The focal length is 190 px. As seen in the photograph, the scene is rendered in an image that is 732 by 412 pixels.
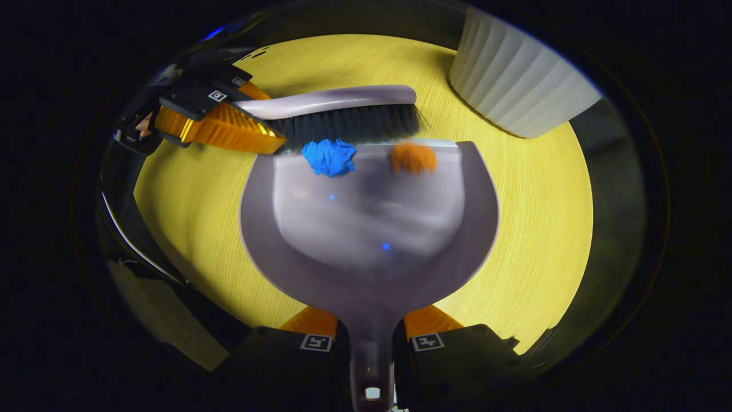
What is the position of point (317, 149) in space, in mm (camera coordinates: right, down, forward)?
(-45, -63, 152)

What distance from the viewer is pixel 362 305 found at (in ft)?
0.365

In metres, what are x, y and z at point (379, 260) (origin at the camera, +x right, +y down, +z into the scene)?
(0.010, 0.047, 0.148)

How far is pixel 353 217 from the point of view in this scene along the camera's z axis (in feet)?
0.516

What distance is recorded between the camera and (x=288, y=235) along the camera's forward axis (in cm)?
15.6

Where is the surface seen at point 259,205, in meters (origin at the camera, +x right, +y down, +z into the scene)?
(-0.096, -0.006, 0.144)

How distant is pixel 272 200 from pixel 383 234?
0.111m

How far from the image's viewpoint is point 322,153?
0.153 m

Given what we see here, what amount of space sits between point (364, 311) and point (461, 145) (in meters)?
0.184

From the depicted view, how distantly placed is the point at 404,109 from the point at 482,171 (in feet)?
0.313

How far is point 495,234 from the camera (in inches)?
4.19

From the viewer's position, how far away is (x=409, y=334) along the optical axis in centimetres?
7.4

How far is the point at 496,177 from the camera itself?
163 mm

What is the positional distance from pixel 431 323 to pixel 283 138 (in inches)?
7.53

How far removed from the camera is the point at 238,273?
0.504 feet

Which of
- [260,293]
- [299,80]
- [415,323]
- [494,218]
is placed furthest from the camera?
[299,80]

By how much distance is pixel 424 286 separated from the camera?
12.2 cm

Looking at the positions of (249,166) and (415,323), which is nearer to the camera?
(415,323)

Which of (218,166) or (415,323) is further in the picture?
(218,166)

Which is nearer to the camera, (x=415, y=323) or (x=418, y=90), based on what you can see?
(x=415, y=323)

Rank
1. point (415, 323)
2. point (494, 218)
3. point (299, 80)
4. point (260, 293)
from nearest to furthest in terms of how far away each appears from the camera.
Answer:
point (415, 323)
point (494, 218)
point (260, 293)
point (299, 80)

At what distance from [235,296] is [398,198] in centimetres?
21.8

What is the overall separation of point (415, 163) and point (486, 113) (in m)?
0.141
